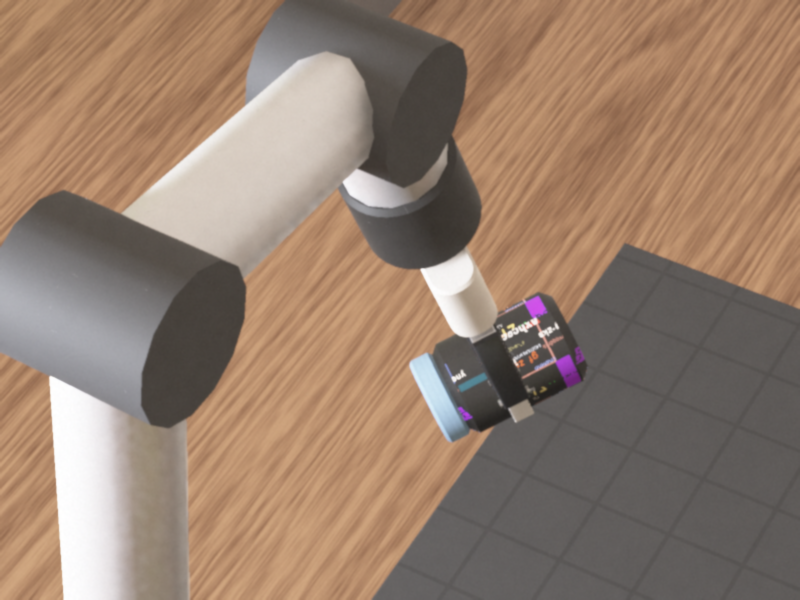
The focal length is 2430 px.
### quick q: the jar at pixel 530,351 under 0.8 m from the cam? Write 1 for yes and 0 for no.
0

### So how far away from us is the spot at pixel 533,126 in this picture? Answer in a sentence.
The distance between the lens and the spot at pixel 533,126 is 3.42 m.

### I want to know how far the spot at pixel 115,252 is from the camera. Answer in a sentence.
From where the picture was taken, the spot at pixel 115,252 is about 1.01 m away.

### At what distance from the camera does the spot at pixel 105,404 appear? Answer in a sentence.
From the viewpoint of this photo, the spot at pixel 105,404 is 1.04 m away.

